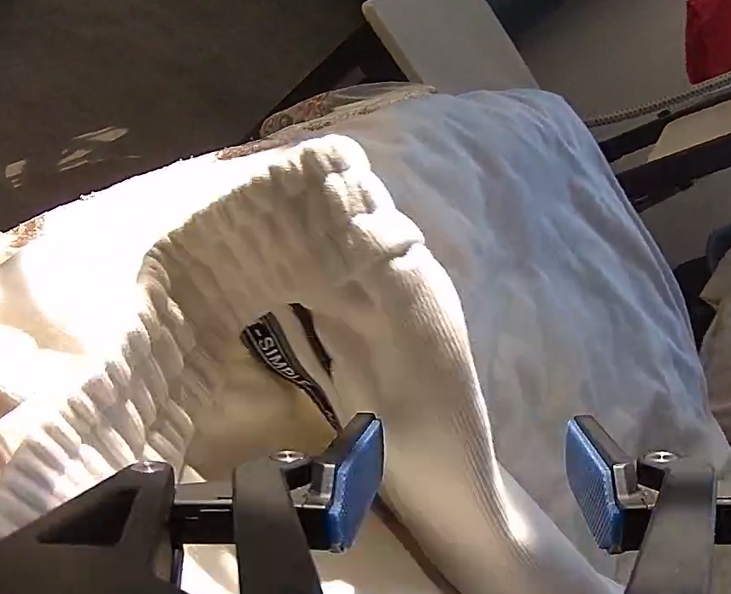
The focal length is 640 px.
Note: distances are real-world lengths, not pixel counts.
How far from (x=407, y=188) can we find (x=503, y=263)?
0.07 metres

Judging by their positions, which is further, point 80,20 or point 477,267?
point 80,20

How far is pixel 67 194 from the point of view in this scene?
896mm

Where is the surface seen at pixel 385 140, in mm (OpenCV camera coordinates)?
(9, -83, 332)

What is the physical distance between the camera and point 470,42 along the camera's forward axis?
1.00m

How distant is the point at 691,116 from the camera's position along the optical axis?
36.75 inches

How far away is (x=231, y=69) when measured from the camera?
1.21 m

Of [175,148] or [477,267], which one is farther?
[175,148]

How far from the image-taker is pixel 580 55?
1378 millimetres

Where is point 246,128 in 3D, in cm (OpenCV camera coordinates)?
(-23.5, -31.8, 118.3)

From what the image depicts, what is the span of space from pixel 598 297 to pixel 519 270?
3.04 inches

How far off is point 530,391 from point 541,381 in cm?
1.4

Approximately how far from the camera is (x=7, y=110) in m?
0.86

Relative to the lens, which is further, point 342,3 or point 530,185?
point 342,3

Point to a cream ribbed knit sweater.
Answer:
(70, 365)

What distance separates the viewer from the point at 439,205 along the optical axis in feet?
1.08

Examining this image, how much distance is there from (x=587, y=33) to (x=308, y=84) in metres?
0.74

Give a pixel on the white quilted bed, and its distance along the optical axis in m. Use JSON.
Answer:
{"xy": [540, 212], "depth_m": 0.387}

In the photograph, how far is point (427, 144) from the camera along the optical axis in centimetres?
34.7
